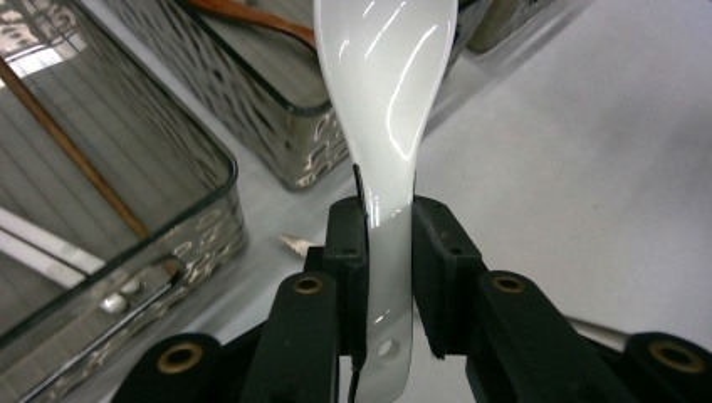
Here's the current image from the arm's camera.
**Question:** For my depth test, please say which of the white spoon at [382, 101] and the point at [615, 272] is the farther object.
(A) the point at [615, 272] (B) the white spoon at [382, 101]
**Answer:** A

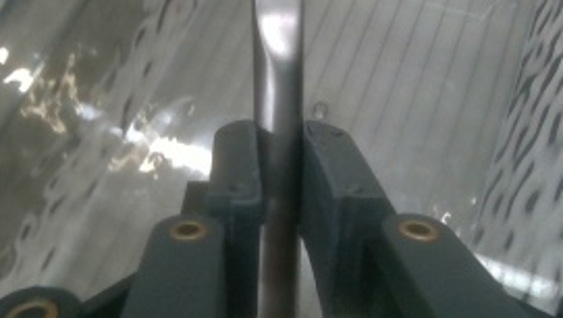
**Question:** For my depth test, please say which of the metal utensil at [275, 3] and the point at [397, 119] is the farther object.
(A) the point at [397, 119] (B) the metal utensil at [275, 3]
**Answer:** A

